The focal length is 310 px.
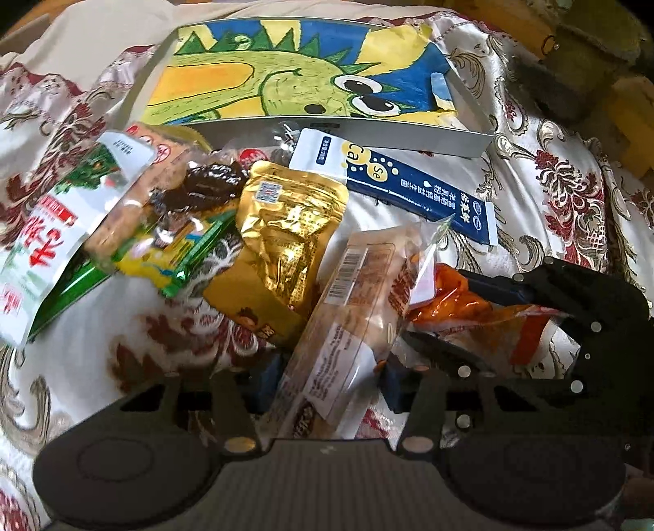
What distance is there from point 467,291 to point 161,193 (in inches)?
7.64

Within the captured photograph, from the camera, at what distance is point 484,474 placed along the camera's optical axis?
0.149 feet

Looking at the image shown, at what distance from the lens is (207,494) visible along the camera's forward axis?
43 millimetres

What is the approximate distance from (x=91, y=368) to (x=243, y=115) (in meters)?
0.24

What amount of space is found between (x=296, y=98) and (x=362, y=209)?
0.16 m

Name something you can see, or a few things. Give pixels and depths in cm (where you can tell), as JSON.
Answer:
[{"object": "clear-wrapped nut bar", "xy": [360, 311]}, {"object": "gold foil pouch", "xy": [286, 229], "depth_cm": 16.7}]

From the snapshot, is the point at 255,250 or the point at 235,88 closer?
the point at 255,250

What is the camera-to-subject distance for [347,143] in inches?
7.92

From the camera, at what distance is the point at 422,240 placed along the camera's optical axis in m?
0.15

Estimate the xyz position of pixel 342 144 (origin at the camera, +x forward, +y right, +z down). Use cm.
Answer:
(20.0, 0.9, -9.9)

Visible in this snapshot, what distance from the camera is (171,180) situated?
0.16 m

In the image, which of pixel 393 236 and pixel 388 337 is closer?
pixel 388 337

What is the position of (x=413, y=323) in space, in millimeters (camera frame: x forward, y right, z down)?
(170, 49, 23)

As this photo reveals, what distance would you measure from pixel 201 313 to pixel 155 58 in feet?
1.05

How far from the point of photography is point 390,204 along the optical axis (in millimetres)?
206

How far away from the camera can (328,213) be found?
177mm

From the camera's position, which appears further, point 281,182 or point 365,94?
point 365,94

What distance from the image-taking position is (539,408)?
62mm
